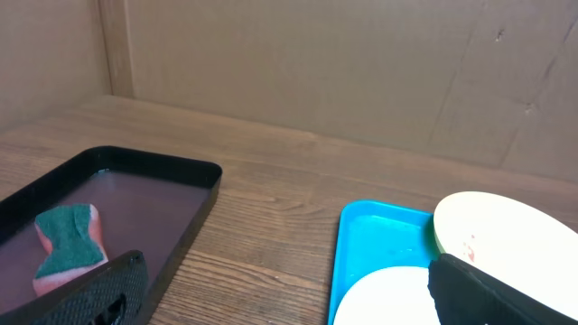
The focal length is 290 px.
**From the wrist camera's view, if the gripper slides right, is it moving away from or toward the sponge at (69, 229)?**
away from

**Starting from the middle of the photo, should the arm slide left or right to avoid the sponge at (69, 229)?**
right

